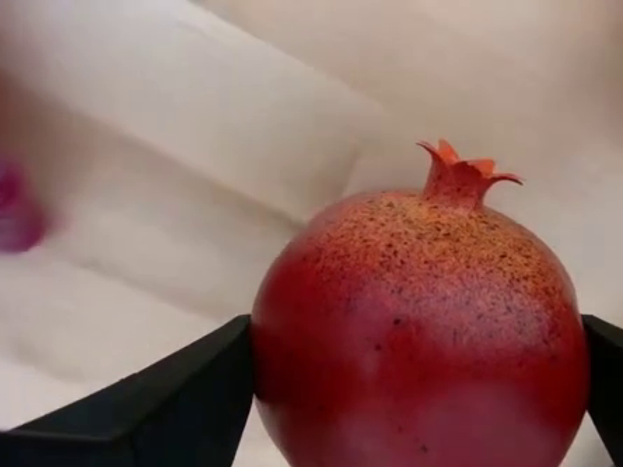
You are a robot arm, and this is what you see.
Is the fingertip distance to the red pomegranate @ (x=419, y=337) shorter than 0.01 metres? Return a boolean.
false

